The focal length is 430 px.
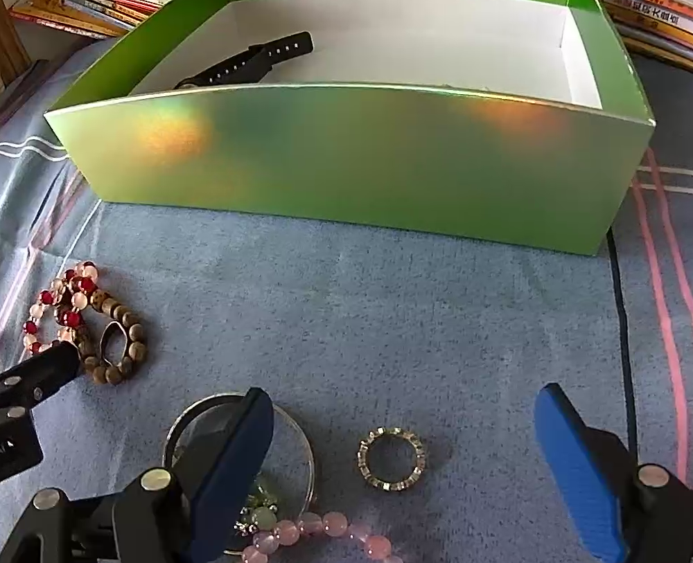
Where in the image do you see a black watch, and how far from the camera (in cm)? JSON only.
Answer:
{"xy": [246, 64], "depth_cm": 25.7}

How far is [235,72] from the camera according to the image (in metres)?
0.25

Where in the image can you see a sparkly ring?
(389, 484)

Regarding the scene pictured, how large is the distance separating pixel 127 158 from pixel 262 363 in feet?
0.40

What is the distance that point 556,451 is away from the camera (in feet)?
0.29

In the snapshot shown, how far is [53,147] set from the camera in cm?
29.5

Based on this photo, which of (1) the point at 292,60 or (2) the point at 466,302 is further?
(1) the point at 292,60

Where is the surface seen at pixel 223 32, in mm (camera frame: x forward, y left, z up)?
(293, 106, 198)

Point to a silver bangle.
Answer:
[309,448]

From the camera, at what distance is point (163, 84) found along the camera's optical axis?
0.812ft

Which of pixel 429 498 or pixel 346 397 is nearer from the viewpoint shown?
pixel 429 498

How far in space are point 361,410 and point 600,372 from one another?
8.9 cm

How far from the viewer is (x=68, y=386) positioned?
0.550ft

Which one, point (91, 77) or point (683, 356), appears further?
point (91, 77)

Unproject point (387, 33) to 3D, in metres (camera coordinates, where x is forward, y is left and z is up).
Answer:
(0.281, -0.025, 0.186)

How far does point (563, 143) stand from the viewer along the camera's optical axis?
4.63 inches

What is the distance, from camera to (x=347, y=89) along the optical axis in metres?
0.12

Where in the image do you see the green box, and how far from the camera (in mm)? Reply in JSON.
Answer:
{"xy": [344, 163], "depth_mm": 155}

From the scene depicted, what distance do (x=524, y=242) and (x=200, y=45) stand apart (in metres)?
0.27

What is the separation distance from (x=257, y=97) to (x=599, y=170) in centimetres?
12.0

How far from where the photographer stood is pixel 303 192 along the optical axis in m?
0.18
